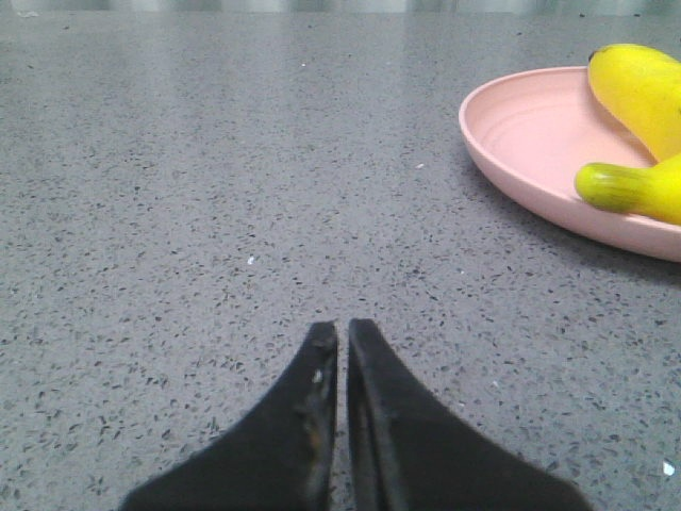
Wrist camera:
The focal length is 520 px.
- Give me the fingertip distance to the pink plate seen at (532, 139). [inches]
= 9.3
